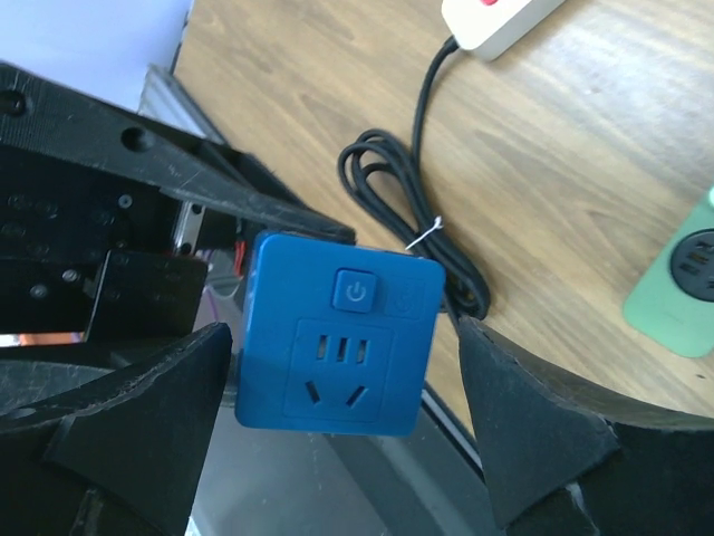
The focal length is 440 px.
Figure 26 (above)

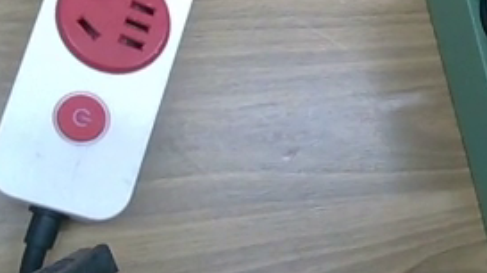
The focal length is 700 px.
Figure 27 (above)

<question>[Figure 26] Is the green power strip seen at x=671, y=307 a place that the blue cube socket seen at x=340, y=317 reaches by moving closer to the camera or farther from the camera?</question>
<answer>farther</answer>
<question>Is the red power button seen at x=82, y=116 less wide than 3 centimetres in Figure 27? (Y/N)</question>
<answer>Y.</answer>
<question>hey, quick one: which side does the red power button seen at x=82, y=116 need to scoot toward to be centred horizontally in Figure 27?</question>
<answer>right</answer>
